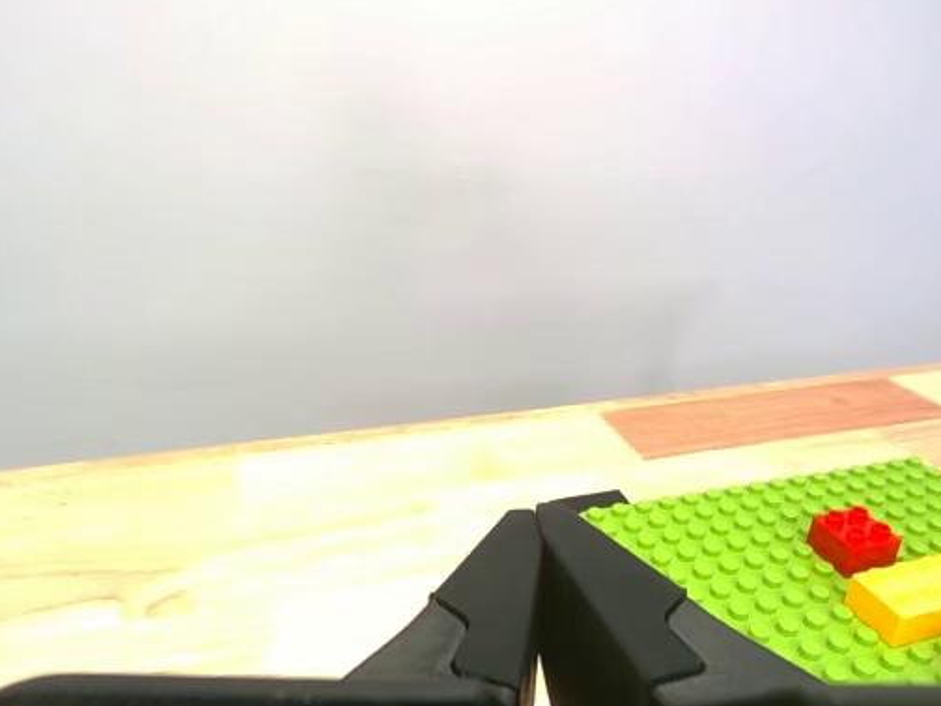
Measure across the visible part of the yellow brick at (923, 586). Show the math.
Physical size ≈ 3.7 cm
Opposite edges: (917, 560), (935, 636)
Apparent size = √((935 − 917)² + (636 − 560)²) = 78 px
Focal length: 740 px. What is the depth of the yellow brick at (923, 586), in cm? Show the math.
Distance from the camera = focal length × physical size ÷ apparent size = 740 × 3.7 ÷ 78 = 35.1 cm
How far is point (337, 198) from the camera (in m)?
0.954
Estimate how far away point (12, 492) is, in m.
0.439
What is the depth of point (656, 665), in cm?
6.0
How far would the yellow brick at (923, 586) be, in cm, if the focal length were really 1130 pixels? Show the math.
Distance from the camera = focal length × physical size ÷ apparent size = 1130 × 3.7 ÷ 78 = 53.6 cm
